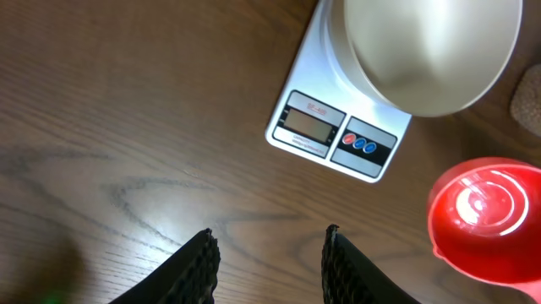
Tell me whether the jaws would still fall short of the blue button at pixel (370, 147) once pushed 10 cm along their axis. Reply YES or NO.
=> YES.
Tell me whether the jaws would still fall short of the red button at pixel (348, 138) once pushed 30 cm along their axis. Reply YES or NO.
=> NO.
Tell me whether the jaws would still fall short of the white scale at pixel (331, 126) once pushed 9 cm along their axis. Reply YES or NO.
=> YES.
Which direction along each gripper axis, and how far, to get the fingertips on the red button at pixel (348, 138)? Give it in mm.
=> 85 mm right, 49 mm down, 212 mm forward.
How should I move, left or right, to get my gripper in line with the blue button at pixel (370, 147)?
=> Right.
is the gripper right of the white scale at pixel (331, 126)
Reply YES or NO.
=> NO.
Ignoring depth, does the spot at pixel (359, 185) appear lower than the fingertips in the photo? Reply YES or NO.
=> NO.
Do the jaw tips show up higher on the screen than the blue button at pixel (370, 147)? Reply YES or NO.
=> NO.
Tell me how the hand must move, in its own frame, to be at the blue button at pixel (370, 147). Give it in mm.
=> 112 mm right, 61 mm down, 214 mm forward.
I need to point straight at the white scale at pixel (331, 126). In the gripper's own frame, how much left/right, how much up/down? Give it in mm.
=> 64 mm right, 34 mm down.
